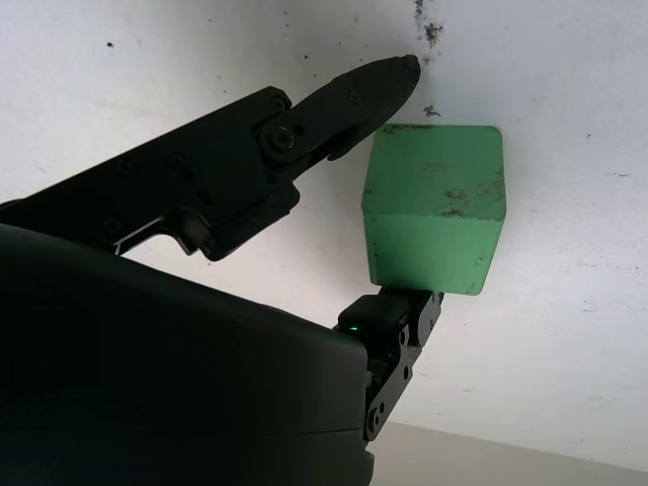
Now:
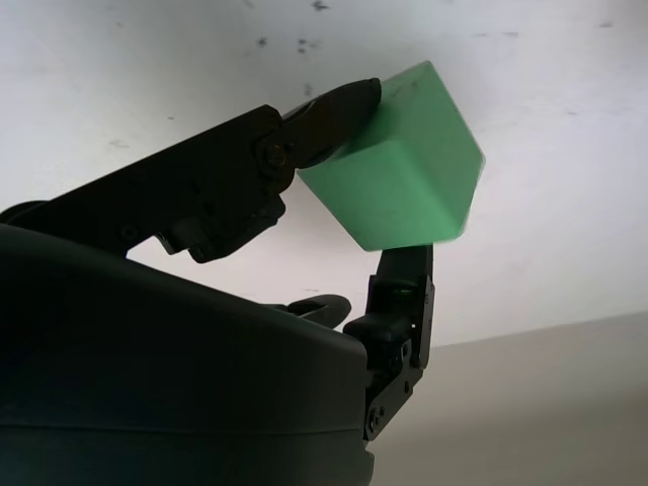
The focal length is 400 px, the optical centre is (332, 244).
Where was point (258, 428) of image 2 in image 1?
on the gripper
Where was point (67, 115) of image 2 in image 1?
hidden
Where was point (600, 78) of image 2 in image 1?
out of view
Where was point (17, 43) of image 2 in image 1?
[135, 92]
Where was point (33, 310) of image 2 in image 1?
on the gripper
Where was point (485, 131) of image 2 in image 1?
[591, 271]
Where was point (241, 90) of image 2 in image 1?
[326, 173]
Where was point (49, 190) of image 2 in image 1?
hidden
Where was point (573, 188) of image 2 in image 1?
out of view
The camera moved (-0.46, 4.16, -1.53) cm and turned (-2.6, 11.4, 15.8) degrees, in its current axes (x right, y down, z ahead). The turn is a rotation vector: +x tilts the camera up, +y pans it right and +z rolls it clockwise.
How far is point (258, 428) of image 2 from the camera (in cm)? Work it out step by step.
Same point in image 1: it moves with the camera, so can't triangulate
Depth ≈ 6.8 cm
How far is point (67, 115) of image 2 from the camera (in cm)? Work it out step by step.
Same point in image 1: hidden, so can't triangulate
Depth ≈ 20.2 cm
